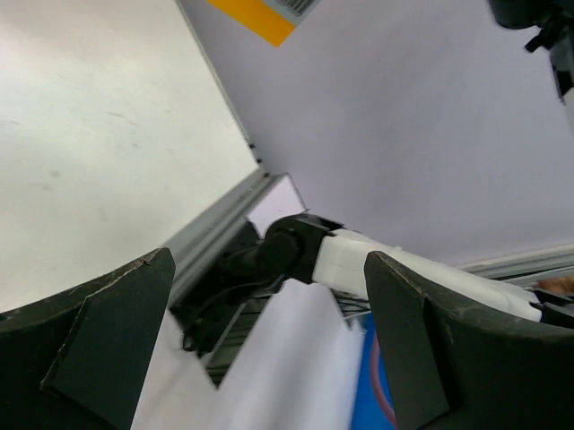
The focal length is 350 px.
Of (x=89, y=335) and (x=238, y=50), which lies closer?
(x=89, y=335)

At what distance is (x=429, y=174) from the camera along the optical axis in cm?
59.9

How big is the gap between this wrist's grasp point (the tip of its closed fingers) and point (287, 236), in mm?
213

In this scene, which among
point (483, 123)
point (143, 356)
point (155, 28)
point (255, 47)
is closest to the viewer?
point (143, 356)

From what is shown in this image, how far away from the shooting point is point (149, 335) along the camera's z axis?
125mm

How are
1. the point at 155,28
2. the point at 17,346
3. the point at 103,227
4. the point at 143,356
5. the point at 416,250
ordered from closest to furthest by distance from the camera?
1. the point at 17,346
2. the point at 143,356
3. the point at 103,227
4. the point at 155,28
5. the point at 416,250

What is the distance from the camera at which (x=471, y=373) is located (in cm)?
6.7

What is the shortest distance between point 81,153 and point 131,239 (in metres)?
0.091

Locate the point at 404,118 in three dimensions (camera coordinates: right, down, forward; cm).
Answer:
(20.2, -16.2, 56.9)

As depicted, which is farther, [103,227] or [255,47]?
[255,47]

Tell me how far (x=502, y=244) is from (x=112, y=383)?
2.234 ft

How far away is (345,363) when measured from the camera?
687 mm

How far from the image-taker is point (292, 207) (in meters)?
0.662

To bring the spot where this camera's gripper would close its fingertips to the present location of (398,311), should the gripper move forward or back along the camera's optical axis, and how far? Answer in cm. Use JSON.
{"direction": "back", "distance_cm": 4.2}

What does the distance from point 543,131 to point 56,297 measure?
0.632m

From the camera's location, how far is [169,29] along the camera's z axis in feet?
1.598

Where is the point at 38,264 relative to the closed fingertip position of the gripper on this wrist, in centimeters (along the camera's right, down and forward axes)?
(-17.8, 1.8, 11.4)

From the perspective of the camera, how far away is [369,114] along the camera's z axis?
58.3 cm

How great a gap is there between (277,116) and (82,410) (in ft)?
1.942

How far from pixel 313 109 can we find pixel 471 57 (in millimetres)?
245

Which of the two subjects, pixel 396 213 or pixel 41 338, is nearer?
pixel 41 338

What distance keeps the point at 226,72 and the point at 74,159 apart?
0.375 metres

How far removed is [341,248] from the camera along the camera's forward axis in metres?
0.348

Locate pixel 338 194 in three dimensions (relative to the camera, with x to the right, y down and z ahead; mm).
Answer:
(111, -45, 672)

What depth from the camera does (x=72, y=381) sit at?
0.262ft

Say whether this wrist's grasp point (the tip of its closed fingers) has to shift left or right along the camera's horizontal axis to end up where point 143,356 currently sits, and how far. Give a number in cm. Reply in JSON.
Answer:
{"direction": "left", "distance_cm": 4.2}

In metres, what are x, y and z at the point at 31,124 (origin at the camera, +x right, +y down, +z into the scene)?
(-0.204, -0.077, 0.286)
